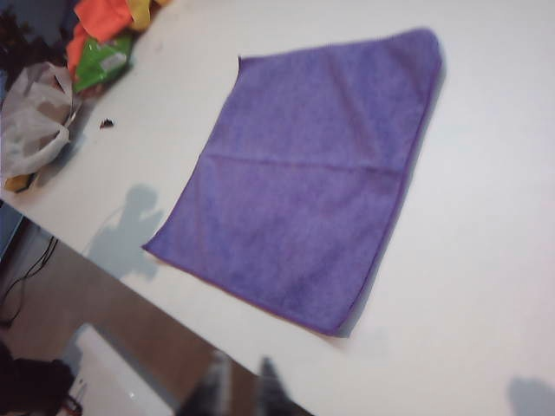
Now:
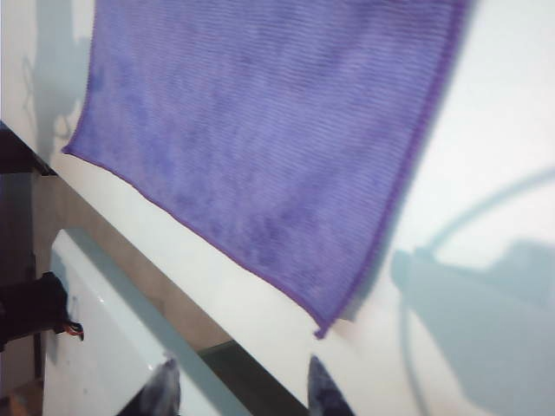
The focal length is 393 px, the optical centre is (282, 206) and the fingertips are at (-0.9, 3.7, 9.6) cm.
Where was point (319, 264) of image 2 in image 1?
[330, 303]
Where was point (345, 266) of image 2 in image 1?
[346, 301]
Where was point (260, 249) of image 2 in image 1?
[291, 298]
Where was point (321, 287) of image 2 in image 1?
[330, 316]
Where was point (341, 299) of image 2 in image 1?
[342, 319]
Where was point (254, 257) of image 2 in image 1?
[286, 305]
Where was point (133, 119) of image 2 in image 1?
[207, 229]
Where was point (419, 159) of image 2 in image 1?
[388, 242]
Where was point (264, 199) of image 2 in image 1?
[298, 268]
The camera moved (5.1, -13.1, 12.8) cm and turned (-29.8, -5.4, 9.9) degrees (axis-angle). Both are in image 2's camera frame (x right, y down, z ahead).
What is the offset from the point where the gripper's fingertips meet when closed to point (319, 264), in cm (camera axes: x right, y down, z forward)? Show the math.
Match in image 1: (330, 303)
Lens distortion: small
Without the rotation = (330, 303) rotated by (29.8, 5.4, -9.9) degrees = (368, 81)
Shift in y = 81 - 264 = -183 px
Pixels from centre = 81 - 206 = -125 px
Depth = (focal length × move down - pixels from centre × move ahead) / shift = (393 × (-13.1) - (-125) × 12.8) / (-183) = (-5148.3 - (-1600)) / (-183) = -3548.3 / (-183) = 19.4 cm
Right of the camera = (x - centre x) × depth / focal length = (319 - 282) × 19.4 / 393 = 1.8 cm
Down from the camera = (y - centre y) × depth / focal length = (264 - 206) × 19.4 / 393 = 2.9 cm
From the fingertips = (right, down, depth) - fingertips = (1.8, 2.9, 19.4) - (-0.9, 3.7, 9.6) = (2.7, -0.8, 9.8) cm
Is that point where the fingertips would close? no
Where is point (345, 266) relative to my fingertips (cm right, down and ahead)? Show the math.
Match in image 1: (346, 301)
Lens distortion: small
Without the rotation = (346, 301) rotated by (29.8, 5.4, -9.9) degrees = (385, 76)
Shift in y = 76 - 266 = -190 px
Pixels from centre = 76 - 206 = -130 px
Depth = (focal length × move down - pixels from centre × move ahead) / shift = (393 × (-13.1) - (-130) × 12.8) / (-190) = (-5148.3 - (-1664)) / (-190) = -3484.3 / (-190) = 18.3 cm
Right of the camera = (x - centre x) × depth / focal length = (345 - 282) × 18.3 / 393 = 2.9 cm
Down from the camera = (y - centre y) × depth / focal length = (266 - 206) × 18.3 / 393 = 2.8 cm
From the fingertips = (right, down, depth) - fingertips = (2.9, 2.8, 18.3) - (-0.9, 3.7, 9.6) = (3.8, -0.9, 8.7) cm
Is that point where the fingertips would close? no
